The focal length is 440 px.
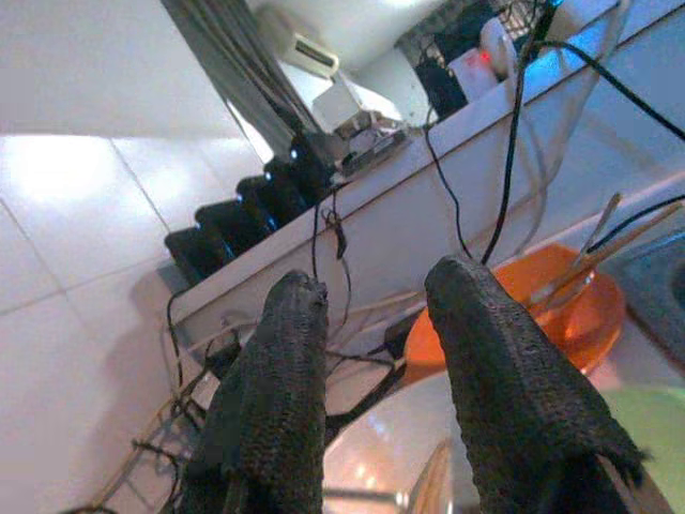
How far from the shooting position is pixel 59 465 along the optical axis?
1.764 ft

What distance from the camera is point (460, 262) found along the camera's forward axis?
0.096 metres

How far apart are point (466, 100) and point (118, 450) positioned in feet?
2.214

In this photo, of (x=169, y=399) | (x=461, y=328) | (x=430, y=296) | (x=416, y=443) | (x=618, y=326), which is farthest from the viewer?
(x=169, y=399)

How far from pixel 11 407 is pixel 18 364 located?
55 mm

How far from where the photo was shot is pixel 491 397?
6.4 cm

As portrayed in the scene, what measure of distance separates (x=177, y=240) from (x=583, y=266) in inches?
25.16

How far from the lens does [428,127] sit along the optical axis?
0.540 m

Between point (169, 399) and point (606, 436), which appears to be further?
point (169, 399)

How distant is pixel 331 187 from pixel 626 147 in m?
0.356

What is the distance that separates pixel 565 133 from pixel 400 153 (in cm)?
19.1

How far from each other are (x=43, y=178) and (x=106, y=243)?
14.4cm

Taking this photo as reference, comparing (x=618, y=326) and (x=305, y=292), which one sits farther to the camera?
(x=618, y=326)

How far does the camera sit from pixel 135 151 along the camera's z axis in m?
0.925

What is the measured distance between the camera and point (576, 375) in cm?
6.4

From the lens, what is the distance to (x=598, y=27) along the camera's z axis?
44.7 cm

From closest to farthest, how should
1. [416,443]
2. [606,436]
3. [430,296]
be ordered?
[606,436] < [430,296] < [416,443]

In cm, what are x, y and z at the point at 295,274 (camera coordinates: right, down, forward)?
(-1.2, 0.4, 10.0)

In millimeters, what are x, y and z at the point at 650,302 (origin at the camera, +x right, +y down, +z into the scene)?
(264, 39, 371)

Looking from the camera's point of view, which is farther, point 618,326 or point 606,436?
point 618,326

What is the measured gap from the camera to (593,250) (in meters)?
0.369

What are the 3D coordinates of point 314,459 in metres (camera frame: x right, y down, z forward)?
(-0.005, 0.030, 0.063)

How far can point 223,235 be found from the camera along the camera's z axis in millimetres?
721
